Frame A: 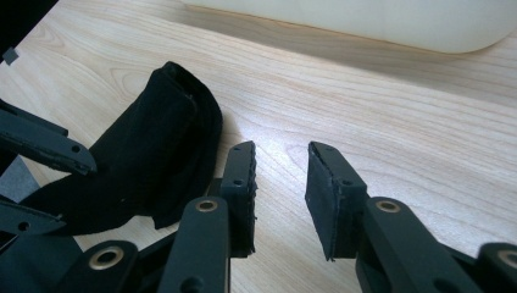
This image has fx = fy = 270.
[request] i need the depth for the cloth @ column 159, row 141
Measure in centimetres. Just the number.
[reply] 15.5
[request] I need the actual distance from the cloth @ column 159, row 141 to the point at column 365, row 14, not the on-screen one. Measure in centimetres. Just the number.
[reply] 14.0
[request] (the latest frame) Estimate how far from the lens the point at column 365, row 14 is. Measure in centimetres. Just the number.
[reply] 15.1
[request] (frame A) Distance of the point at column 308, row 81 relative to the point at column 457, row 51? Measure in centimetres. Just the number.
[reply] 8.2
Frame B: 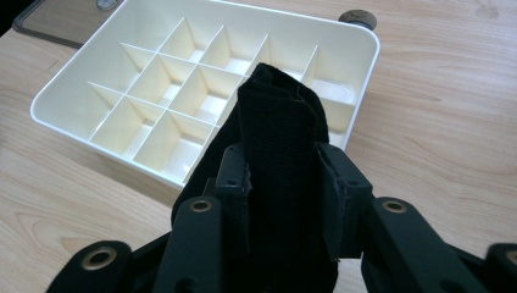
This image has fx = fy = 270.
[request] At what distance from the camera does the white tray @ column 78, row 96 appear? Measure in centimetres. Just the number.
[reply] 29.5
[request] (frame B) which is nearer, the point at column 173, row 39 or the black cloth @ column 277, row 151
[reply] black cloth @ column 277, row 151
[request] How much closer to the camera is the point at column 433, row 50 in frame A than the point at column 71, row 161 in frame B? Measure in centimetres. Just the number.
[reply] 16.3
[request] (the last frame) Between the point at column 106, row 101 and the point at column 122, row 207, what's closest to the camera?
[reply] point at column 122, row 207
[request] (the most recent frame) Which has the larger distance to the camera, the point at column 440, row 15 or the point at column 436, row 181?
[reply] point at column 440, row 15
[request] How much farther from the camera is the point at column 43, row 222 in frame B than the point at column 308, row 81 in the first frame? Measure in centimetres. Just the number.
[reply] 10.6
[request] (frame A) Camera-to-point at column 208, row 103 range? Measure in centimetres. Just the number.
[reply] 17.5
